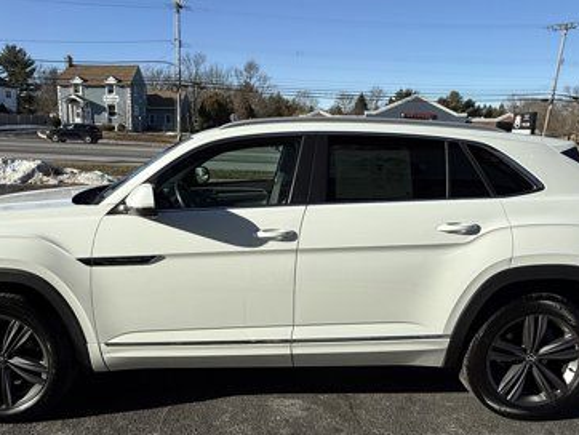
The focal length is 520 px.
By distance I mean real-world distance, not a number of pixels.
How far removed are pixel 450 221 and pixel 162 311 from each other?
1638mm

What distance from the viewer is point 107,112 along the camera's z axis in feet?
229

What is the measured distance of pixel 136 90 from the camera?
231ft

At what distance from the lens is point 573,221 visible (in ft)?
9.73

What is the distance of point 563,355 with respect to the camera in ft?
10.1

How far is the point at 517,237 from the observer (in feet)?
9.54

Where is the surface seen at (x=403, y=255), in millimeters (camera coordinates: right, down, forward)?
(614, 203, 2868)

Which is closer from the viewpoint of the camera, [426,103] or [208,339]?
[208,339]

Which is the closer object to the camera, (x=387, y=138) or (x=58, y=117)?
(x=387, y=138)

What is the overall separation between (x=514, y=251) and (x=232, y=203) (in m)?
1.58

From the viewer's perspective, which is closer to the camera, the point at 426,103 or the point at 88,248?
the point at 88,248

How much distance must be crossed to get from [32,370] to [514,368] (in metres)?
2.76

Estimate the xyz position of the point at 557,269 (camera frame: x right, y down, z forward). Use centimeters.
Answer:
(146, 28, 294)

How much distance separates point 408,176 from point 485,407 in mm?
1511

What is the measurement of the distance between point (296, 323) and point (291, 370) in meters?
0.95

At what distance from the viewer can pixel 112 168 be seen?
18.6 metres

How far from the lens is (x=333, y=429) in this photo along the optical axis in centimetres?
301

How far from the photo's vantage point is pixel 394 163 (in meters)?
2.98

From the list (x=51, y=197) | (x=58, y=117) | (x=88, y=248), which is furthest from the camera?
(x=58, y=117)

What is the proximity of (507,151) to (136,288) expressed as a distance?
7.32 feet

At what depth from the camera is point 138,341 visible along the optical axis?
2.86 m

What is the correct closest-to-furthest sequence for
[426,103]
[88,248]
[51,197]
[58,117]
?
[88,248]
[51,197]
[426,103]
[58,117]

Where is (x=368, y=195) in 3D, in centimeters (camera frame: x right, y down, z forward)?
(43, -12, 291)
